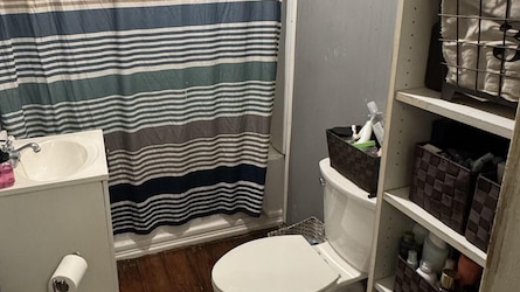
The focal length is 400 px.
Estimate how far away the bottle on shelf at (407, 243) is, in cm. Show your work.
Edge pixels: (406, 230), (406, 260)
Actual size ≈ 8.6 cm
Apparent size = 260 - 230 = 30 px
Depth = focal length * actual size / apparent size = 400 * 8.6 / 30 = 114.7 cm
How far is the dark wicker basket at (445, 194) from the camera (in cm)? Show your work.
Edge pixels: (418, 144), (462, 235)
Actual size ≈ 24.6 cm
Apparent size = sqrt((462 - 418)^2 + (235 - 144)^2) = 101 px
Depth = focal length * actual size / apparent size = 400 * 24.6 / 101 = 97.4 cm
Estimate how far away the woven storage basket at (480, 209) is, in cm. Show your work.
Edge pixels: (490, 178), (475, 246)
Actual size ≈ 15.4 cm
Apparent size = sqrt((490 - 475)^2 + (246 - 178)^2) = 70 px
Depth = focal length * actual size / apparent size = 400 * 15.4 / 70 = 88.0 cm
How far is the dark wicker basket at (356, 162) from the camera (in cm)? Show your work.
Edge pixels: (327, 129), (375, 196)
Actual size ≈ 29.4 cm
Apparent size = sqrt((375 - 327)^2 + (196 - 129)^2) = 82 px
Depth = focal length * actual size / apparent size = 400 * 29.4 / 82 = 143.4 cm
